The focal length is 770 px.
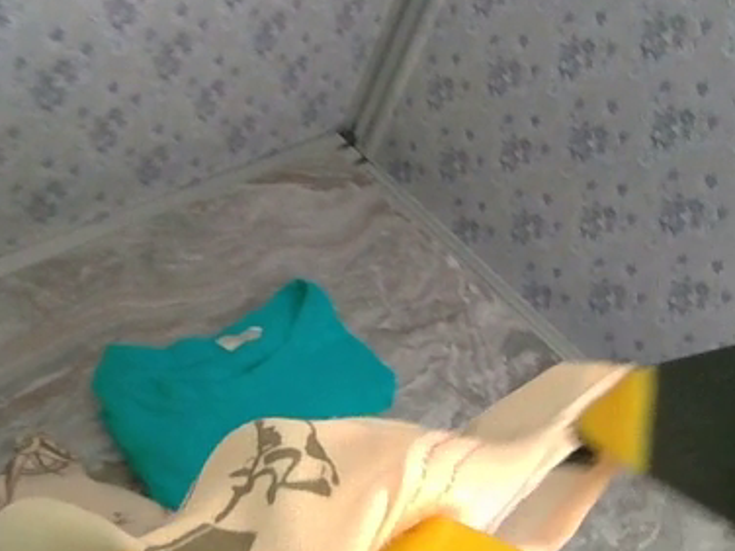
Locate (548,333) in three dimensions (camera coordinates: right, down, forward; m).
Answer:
(0.190, 0.060, 0.834)

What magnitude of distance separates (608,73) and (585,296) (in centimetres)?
24.8

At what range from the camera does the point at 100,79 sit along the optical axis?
24.14 inches

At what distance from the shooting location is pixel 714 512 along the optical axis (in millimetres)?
238

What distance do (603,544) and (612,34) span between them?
465mm

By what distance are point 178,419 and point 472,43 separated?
1.701 ft

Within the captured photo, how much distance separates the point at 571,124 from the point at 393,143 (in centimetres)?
24.7

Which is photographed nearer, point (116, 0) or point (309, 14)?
point (116, 0)

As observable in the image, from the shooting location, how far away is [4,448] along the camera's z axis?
0.55 metres

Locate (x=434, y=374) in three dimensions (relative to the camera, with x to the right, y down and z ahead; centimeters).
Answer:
(6.3, 9.3, 74.2)

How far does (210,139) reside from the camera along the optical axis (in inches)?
30.86

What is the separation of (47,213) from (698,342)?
2.133ft

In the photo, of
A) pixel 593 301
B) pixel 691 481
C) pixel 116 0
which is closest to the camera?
pixel 691 481

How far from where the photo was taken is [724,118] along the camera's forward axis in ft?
2.31

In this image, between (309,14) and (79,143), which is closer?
(79,143)

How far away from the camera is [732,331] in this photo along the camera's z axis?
776 millimetres

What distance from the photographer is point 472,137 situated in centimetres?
89.0

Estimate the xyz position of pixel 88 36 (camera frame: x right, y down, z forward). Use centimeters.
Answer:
(-21.6, -18.5, 57.0)

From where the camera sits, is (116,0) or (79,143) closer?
(116,0)

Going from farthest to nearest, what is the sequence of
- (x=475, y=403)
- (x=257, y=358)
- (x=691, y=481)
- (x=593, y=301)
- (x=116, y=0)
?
(x=593, y=301) → (x=475, y=403) → (x=257, y=358) → (x=116, y=0) → (x=691, y=481)

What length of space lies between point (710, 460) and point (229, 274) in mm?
549

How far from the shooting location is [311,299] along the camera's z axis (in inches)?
27.36

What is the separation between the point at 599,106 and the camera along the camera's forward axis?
2.547 feet
